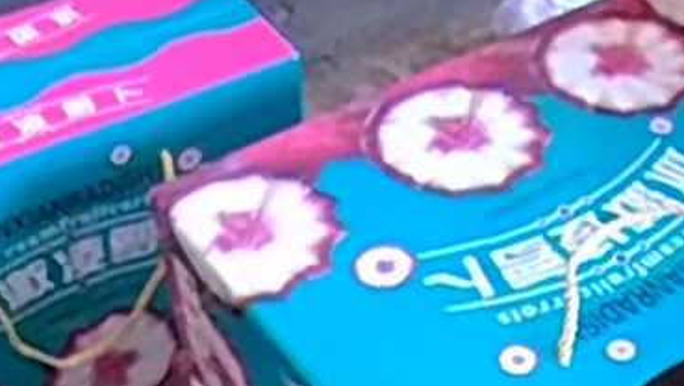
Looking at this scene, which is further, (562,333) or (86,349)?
(86,349)

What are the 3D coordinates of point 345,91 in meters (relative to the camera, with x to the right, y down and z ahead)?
(0.004, -0.096, 1.239)

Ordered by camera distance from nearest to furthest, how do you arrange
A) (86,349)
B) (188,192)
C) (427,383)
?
1. (427,383)
2. (188,192)
3. (86,349)

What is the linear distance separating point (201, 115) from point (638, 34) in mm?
276

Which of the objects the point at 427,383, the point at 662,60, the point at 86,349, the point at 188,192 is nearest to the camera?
the point at 427,383

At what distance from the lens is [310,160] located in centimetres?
70.8

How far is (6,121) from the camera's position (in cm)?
79.3

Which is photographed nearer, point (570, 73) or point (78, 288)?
point (570, 73)

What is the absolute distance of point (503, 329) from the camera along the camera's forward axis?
0.603m

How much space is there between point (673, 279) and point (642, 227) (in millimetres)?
36

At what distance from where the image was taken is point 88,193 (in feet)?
2.670

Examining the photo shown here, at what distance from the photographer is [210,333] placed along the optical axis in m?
0.711

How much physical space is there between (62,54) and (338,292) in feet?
1.088

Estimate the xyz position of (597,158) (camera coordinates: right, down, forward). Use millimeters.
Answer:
(141, -19, 703)

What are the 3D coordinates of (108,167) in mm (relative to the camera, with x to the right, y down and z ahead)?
(-143, -15, 807)

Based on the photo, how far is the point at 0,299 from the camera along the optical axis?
81.2 centimetres

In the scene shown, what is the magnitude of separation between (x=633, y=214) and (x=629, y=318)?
0.256ft

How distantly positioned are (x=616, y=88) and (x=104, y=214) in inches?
12.97

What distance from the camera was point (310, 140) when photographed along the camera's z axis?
71.9 centimetres

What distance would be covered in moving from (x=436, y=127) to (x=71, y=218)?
0.800 feet

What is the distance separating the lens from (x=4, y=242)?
2.616ft

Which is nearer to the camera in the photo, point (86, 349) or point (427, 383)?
point (427, 383)

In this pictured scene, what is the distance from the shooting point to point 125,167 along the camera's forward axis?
808mm
